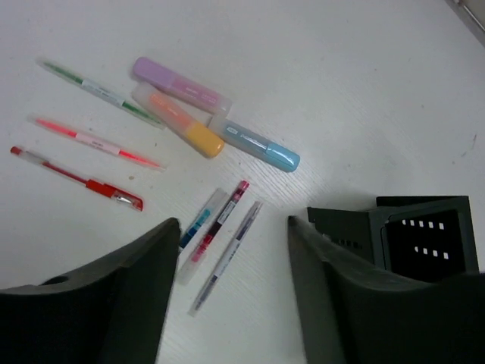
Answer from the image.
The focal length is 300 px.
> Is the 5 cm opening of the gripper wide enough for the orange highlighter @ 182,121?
Yes.
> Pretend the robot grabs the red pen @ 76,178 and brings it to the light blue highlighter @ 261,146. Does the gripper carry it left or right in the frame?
Right.
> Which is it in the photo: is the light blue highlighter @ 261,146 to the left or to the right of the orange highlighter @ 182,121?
Right.
